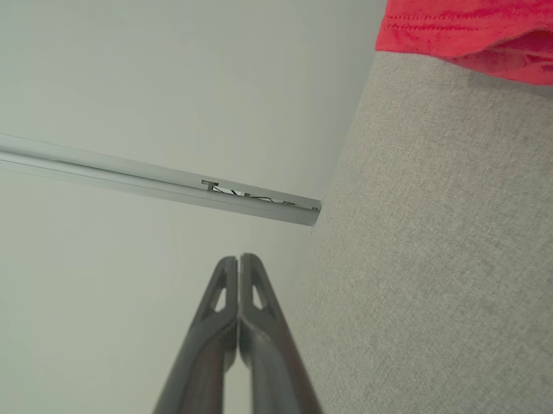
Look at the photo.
the depth at the spot at (542, 356) (centimetres)?
~14.6 centimetres

From where this photo was taken, how far away is the spot at (81, 327) (centimetres)?
~79.1 centimetres

How long would a straight line from the spot at (541, 102) to the spot at (81, 327) be (centimetres)?
~93.5 centimetres

